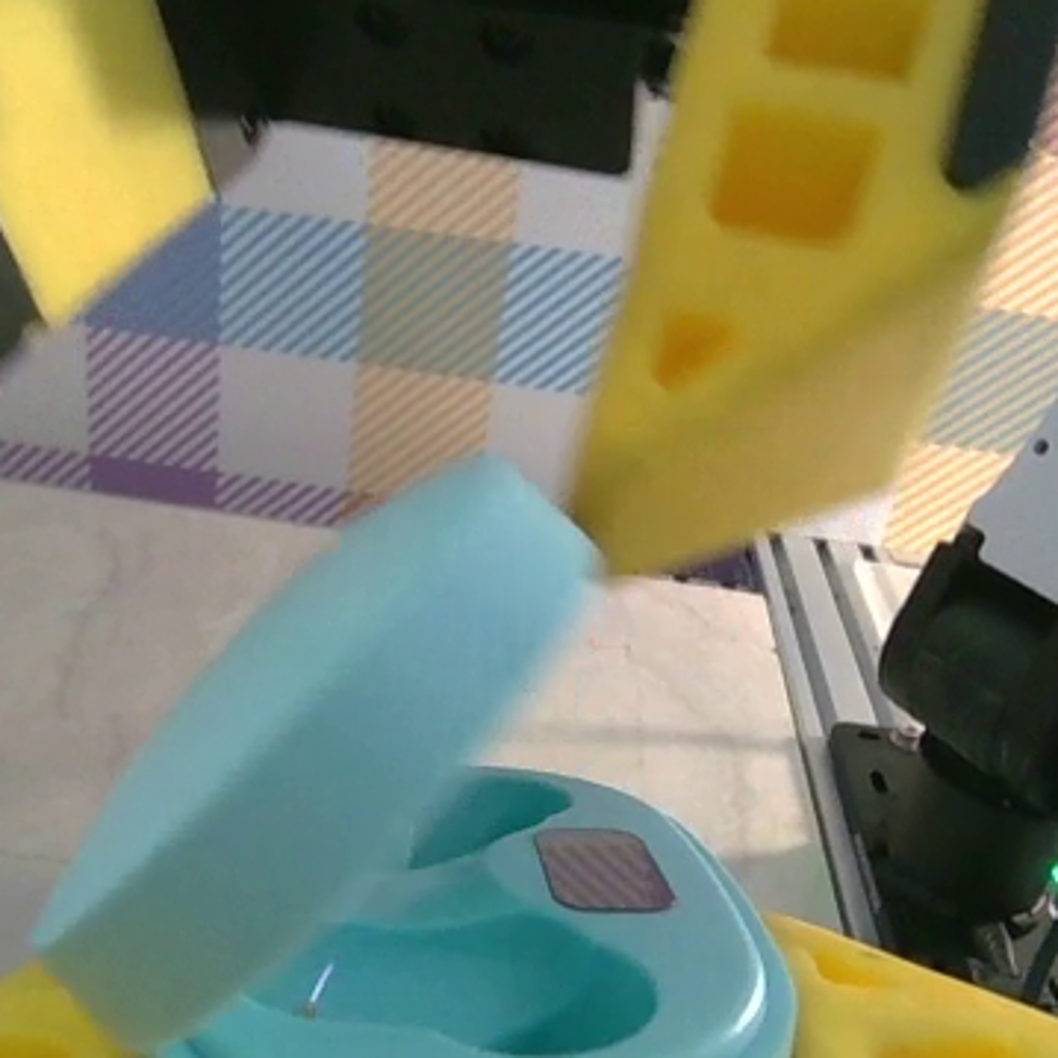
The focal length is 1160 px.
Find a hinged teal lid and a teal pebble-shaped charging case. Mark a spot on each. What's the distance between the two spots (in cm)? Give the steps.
Hinged teal lid: at (287, 779), depth ≈ 5.9 cm
Teal pebble-shaped charging case: at (458, 1009), depth ≈ 7.6 cm
Offset in the image plane ≈ 2.0 cm
Depth offset = 7.6 - 5.9 = 1.7 cm
Distance = √(offset in the image plane² + depth offset²) = √(2.0² + 1.7²) = 2.6 cm
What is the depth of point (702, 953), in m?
0.074
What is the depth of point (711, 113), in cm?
8.3
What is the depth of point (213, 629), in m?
0.584
